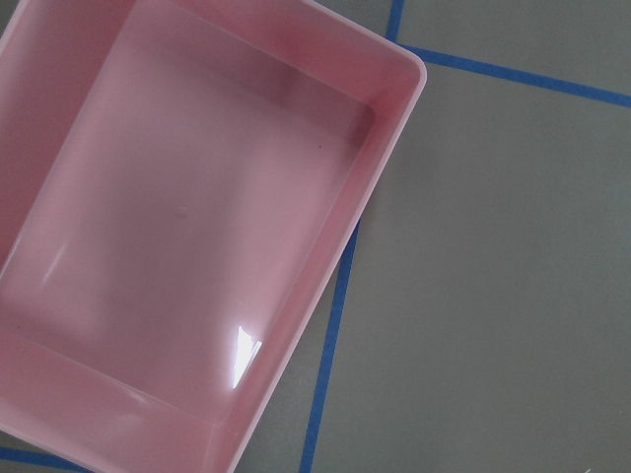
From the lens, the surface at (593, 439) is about 40.0 cm away.
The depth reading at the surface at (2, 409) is 29.2 cm.
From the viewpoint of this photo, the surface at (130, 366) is 37.5 cm away.
